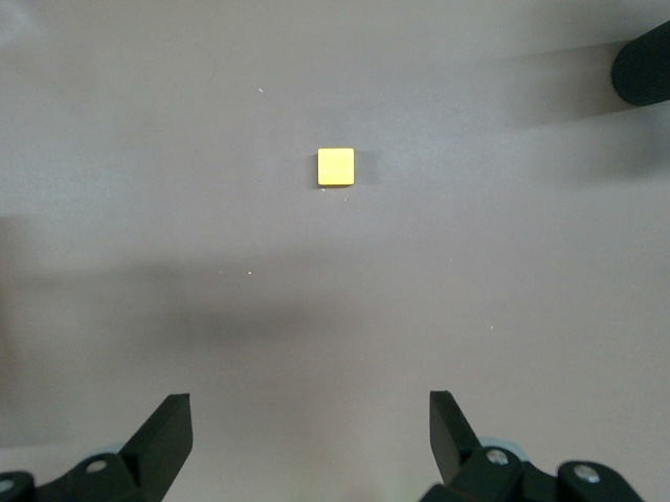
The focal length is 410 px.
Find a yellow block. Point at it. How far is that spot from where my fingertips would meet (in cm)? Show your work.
Where the fingertips would meet: pixel (310, 400), depth ≈ 16.4 cm
Yellow block: pixel (336, 161), depth ≈ 56.4 cm
Forward = object depth − fingertip depth = 56.4 − 16.4 = 40.0 cm
Right of the fingertips ≈ 0.9 cm
Down from the fingertips ≈ -18.7 cm
Total distance = √(forward² + right² + down²) = √(40.0² + 0.9² + (-18.7)²) = 44.2 cm
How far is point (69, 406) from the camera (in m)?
0.677
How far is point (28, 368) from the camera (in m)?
0.669
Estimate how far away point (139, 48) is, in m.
0.591
